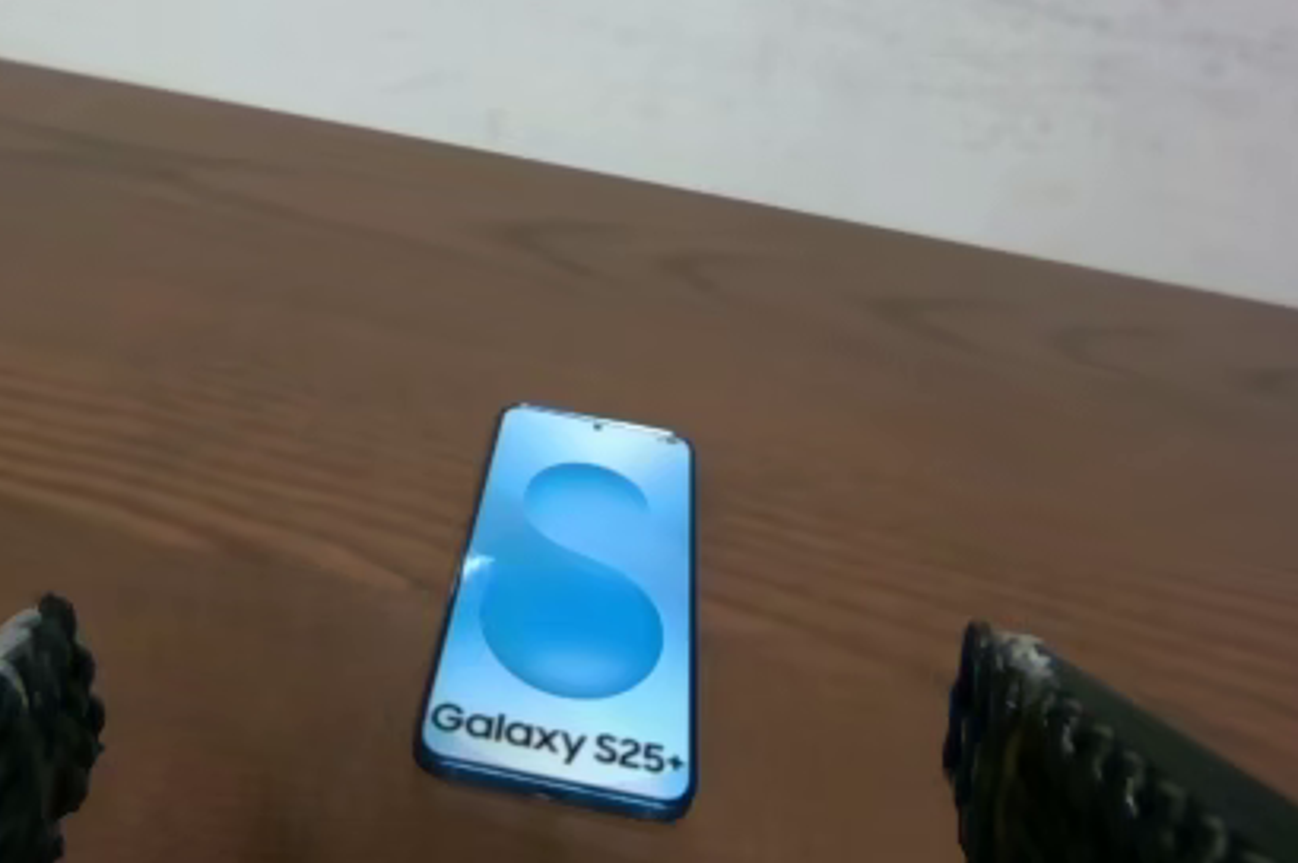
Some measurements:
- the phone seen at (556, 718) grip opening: 2.9 in
